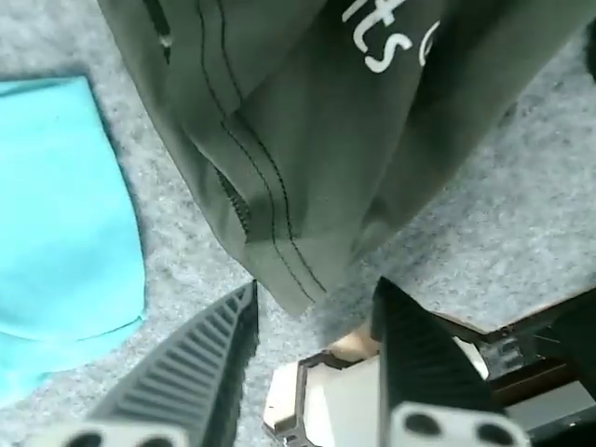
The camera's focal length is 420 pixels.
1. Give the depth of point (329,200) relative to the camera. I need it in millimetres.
141 millimetres.
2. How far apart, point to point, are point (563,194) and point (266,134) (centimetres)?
13.9 centimetres.
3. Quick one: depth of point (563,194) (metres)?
0.189 metres.
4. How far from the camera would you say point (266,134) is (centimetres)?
14.4 centimetres.
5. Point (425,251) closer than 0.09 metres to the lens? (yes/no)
No.
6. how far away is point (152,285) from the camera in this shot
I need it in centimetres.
18.4 centimetres.
